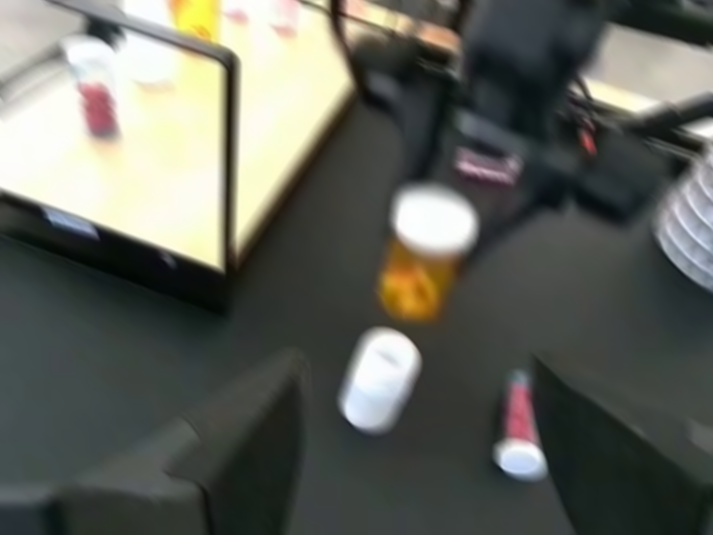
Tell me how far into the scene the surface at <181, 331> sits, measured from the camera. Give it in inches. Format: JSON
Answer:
{"result_in": 13.6}
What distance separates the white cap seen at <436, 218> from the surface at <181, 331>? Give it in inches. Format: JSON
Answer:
{"result_in": 7.0}
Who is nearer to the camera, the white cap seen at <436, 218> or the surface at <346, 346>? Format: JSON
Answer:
{"result": "white cap seen at <436, 218>"}
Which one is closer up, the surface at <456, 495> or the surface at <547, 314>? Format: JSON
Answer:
{"result": "surface at <456, 495>"}
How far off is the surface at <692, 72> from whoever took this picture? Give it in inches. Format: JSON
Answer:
{"result_in": 117.9}
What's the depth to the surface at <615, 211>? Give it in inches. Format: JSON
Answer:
{"result_in": 11.2}
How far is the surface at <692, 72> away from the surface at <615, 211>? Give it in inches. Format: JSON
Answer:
{"result_in": 134.2}
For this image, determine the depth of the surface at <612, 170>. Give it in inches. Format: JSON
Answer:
{"result_in": 10.6}
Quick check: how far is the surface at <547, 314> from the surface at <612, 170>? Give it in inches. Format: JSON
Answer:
{"result_in": 6.8}
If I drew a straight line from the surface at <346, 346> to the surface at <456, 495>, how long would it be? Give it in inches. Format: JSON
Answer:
{"result_in": 4.6}
